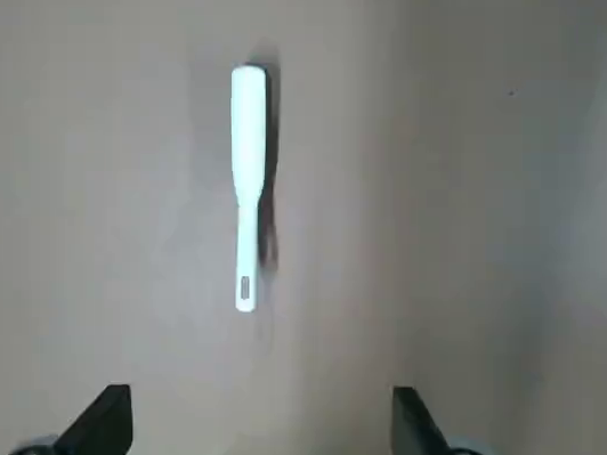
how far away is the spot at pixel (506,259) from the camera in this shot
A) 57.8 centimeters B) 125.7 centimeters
A)
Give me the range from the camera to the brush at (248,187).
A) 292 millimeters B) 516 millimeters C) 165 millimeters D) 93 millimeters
B)
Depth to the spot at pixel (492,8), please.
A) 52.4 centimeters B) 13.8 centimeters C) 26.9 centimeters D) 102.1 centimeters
A)
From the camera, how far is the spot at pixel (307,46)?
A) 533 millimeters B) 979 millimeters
A)
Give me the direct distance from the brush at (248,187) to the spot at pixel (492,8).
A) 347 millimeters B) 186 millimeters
A)
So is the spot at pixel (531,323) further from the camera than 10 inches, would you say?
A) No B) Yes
B)
